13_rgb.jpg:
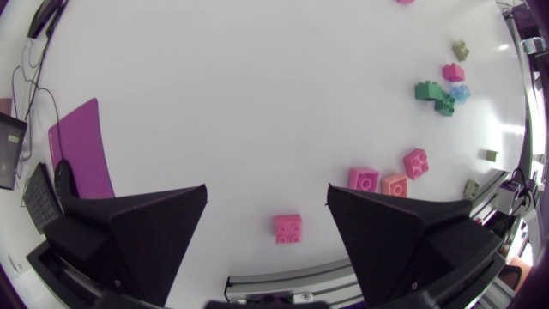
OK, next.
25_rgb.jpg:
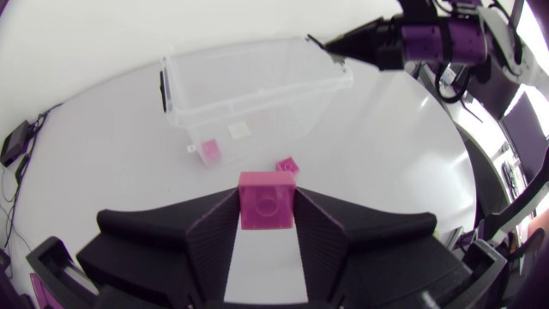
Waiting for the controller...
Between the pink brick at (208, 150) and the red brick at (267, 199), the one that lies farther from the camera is the pink brick.
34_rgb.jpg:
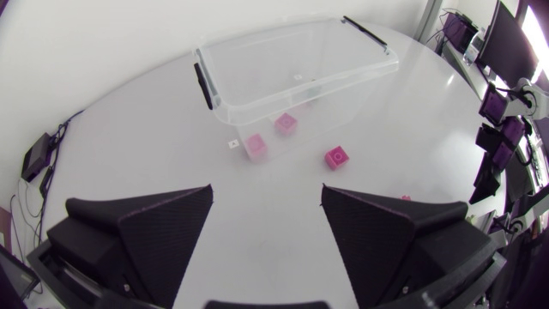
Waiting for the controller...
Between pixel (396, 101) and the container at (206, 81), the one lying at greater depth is pixel (396, 101).
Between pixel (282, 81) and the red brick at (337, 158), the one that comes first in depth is the red brick at (337, 158).
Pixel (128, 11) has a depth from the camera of thirty-three centimetres.
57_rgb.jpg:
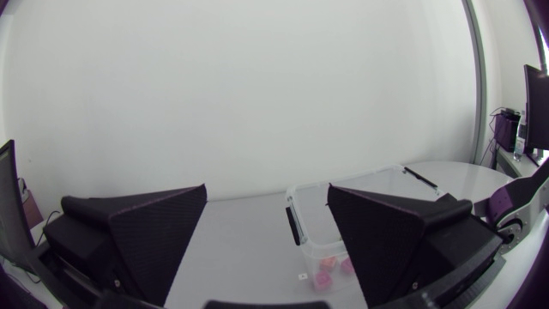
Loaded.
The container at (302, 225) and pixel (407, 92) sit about seventy-four centimetres from each other.
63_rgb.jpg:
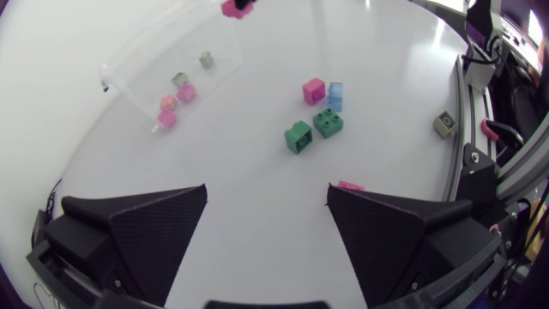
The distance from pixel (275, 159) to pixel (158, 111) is twenty-three centimetres.
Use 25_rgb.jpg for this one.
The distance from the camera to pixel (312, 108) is thirty-two centimetres.
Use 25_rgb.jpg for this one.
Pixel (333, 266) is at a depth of five centimetres.
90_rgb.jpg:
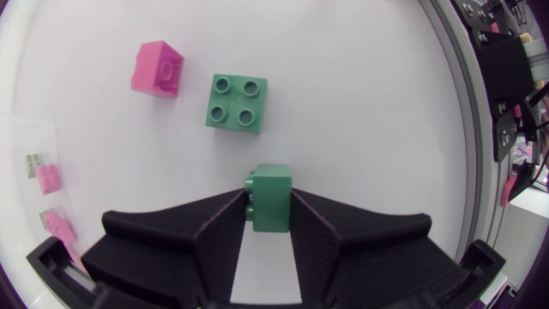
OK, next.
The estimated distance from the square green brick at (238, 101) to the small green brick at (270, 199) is six centimetres.
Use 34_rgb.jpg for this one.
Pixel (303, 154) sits thirty-five centimetres from the camera.
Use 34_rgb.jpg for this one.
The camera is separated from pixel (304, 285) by twenty-three centimetres.
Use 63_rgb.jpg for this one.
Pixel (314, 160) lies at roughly twenty-five centimetres from the camera.
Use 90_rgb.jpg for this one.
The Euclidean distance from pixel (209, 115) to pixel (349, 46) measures eleven centimetres.
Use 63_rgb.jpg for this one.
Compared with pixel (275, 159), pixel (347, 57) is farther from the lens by eight centimetres.
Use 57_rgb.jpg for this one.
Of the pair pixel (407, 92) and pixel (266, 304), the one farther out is pixel (407, 92).
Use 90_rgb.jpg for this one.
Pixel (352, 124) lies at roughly twelve centimetres from the camera.
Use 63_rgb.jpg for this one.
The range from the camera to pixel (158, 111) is thirty-one centimetres.
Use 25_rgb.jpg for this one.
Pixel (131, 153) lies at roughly thirty-four centimetres from the camera.
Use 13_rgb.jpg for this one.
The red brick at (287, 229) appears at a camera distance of twenty centimetres.
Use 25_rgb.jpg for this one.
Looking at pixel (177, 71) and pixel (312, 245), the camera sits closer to pixel (312, 245).
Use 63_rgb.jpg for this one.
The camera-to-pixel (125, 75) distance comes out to twenty-two centimetres.
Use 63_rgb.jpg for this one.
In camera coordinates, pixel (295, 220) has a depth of twenty-one centimetres.
